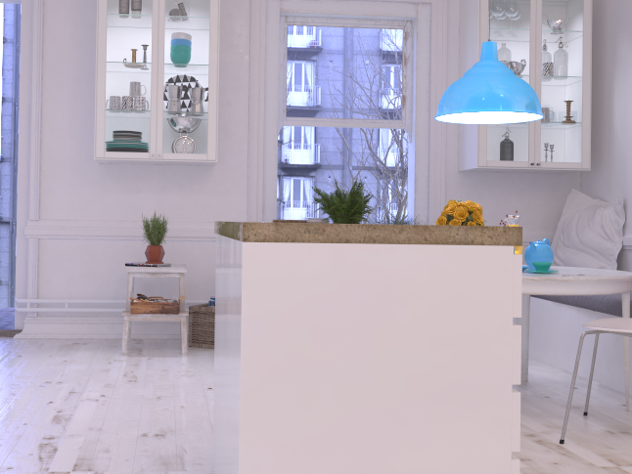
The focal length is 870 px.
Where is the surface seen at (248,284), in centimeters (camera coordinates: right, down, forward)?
(-15, 11, 196)

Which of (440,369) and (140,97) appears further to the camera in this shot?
(140,97)

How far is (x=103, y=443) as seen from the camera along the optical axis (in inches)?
127

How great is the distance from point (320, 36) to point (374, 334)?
4755 millimetres

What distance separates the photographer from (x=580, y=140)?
622 centimetres

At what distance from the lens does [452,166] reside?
21.2 ft

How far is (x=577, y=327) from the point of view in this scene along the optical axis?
16.7 feet

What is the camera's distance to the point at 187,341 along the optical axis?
5.98 meters

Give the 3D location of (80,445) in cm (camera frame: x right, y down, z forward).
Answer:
(-87, 77, 319)

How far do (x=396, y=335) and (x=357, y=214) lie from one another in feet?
12.2

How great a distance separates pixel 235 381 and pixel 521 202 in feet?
15.9

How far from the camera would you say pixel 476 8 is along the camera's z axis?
6.11 m

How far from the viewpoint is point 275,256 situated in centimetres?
197

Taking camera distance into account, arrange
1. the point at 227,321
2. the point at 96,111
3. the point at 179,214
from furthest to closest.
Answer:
the point at 179,214
the point at 96,111
the point at 227,321

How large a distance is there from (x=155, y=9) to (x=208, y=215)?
149 centimetres

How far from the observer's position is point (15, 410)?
146 inches

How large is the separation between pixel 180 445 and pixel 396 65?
4044 mm

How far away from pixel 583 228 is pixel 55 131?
377cm

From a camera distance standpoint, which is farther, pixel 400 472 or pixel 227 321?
pixel 227 321

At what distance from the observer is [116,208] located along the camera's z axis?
6065 mm

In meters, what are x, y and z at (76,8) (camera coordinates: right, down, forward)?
(-1.69, -1.62, 5.99)

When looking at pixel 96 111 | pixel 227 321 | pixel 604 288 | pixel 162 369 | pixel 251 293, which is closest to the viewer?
pixel 251 293
